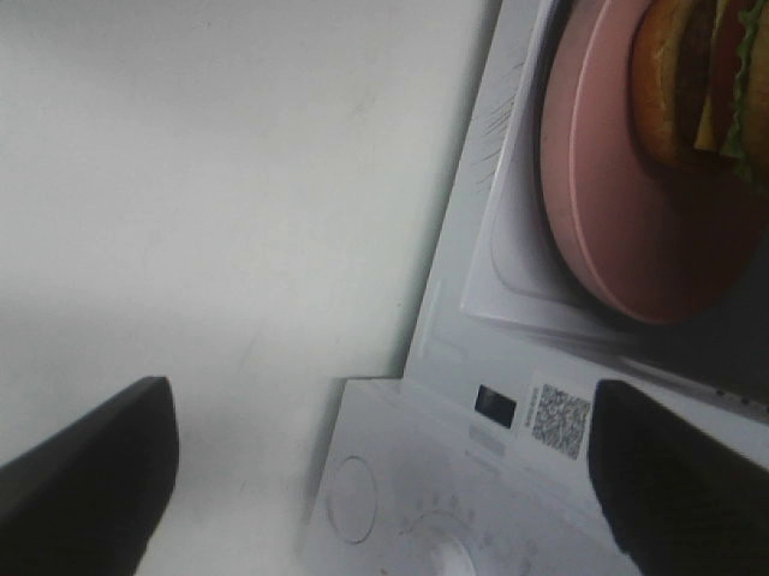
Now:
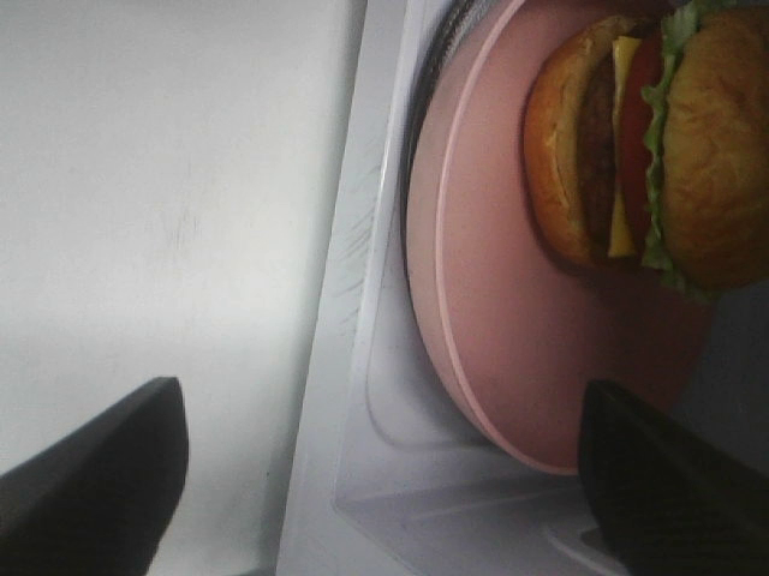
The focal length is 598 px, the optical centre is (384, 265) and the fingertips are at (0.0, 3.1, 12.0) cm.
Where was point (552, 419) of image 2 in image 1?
[640, 280]
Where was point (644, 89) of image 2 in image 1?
[740, 13]
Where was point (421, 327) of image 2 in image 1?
[545, 190]
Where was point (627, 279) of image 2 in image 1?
[702, 180]
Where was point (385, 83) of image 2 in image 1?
out of view
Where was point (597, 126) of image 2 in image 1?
[697, 45]
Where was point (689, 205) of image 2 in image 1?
[765, 104]
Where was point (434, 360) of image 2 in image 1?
[552, 219]
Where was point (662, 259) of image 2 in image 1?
[737, 151]
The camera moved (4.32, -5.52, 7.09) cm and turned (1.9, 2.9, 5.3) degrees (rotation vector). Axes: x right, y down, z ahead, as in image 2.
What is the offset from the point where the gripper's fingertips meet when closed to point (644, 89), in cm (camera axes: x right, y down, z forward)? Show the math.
Match in image 1: (740, 13)
Lens distortion: small
Without the rotation = (740, 13) rotated by (-1.9, -2.9, -5.3) degrees = (673, 13)
Shift in y = 13 − 89 = -76 px
Pixels from centre = 13 − 265 = -252 px
Depth = (focal length × move down − pixels from centre × move ahead) ÷ shift = (598 × (-5.52) − (-252) × 7.09) ÷ (-76) = (-3300.96 − (-1786.68)) ÷ (-76) = -1514.28 ÷ (-76) = 19.9 cm
Right of the camera ≈ 8.5 cm
Down from the camera ≈ -5.8 cm
Offset = (right, down, depth) − fingertips = (8.5, -5.8, 19.9) − (0.0, 3.1, 12.0) = (8.5, -8.9, 7.9) cm
Between the fingers? no
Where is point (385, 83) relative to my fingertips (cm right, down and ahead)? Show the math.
Match in image 1: out of view, so can't triangulate
Depth ≈ 22.3 cm
Right of the camera = (x − centre x) × depth ÷ focal length = (385 − 384) × 22.3 ÷ 598 = 0.0 cm
Down from the camera = (y − centre y) × depth ÷ focal length = (83 − 265) × 22.3 ÷ 598 = -6.8 cm
Offset = (right, down, depth) − fingertips = (0.0, -6.8, 22.3) − (0.0, 3.1, 12.0) = (0.0, -9.9, 10.3) cm
Between the fingers? no
